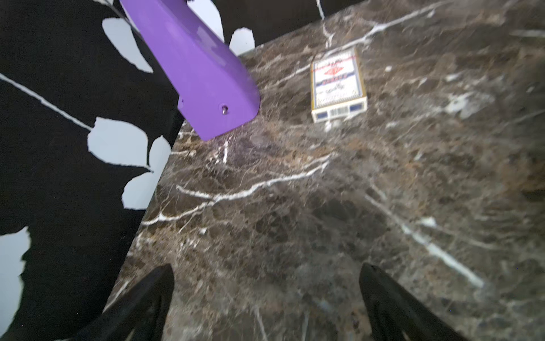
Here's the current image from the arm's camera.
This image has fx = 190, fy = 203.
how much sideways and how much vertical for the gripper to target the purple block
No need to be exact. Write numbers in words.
Left eight centimetres; up eight centimetres.

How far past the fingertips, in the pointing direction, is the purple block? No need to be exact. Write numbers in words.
Eighteen centimetres.

